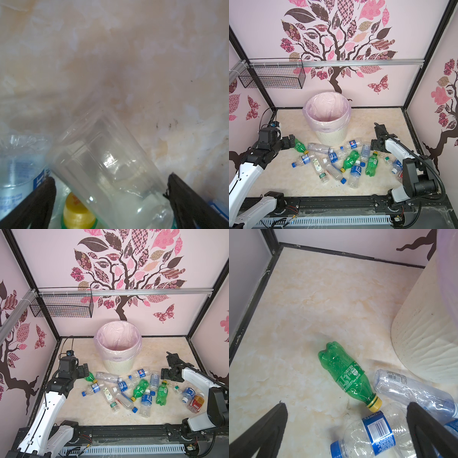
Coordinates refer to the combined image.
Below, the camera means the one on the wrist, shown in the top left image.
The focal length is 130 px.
Q: The gripper needs to line up with the yellow cap @ (78, 211); what side-to-side move does that take?
A: 3.0 centimeters left
Q: To get the yellow cap @ (78, 211) straight ahead of the gripper, up or down in its camera view?
A: down
Q: What depth would a depth sensor at the camera report for the yellow cap @ (78, 211)?
A: 12.4 centimeters
